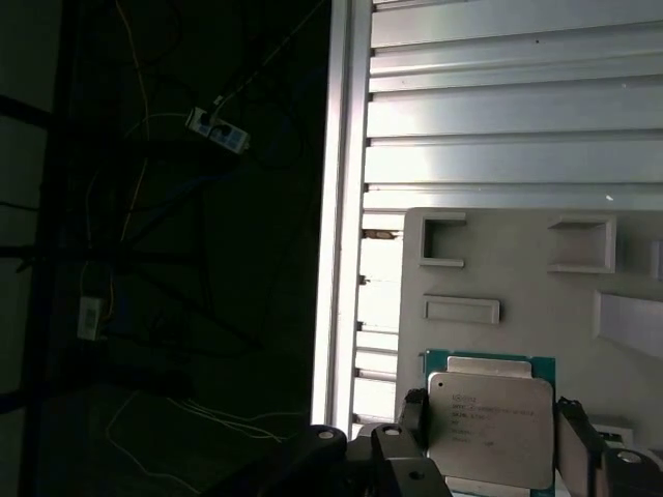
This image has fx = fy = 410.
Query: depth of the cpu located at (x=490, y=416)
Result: 0.142 metres.
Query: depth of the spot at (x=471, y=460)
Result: 0.139 metres.
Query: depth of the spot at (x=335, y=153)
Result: 0.354 metres.
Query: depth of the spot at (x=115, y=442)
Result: 1.252 metres.
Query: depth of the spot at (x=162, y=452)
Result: 1.204 metres.
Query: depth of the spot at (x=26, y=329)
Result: 1.274 metres.
